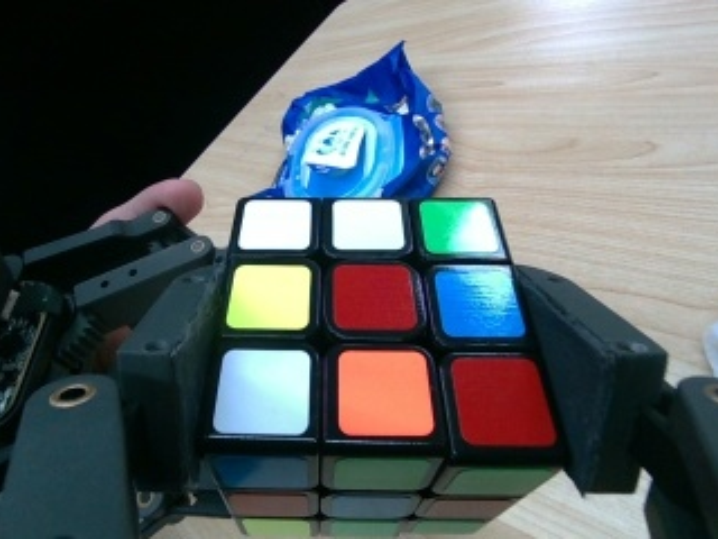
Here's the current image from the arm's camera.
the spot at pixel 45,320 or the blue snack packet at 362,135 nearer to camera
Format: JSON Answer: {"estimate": "spot at pixel 45,320"}
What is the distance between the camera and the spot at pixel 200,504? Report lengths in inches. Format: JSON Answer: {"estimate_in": 4.7}
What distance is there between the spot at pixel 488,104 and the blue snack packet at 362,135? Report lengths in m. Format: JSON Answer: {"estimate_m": 0.094}
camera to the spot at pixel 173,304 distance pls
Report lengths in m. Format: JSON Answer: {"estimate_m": 0.080}
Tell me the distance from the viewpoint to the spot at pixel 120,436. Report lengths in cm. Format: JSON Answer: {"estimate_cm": 5.7}
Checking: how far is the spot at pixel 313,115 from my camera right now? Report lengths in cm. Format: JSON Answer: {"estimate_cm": 39.2}
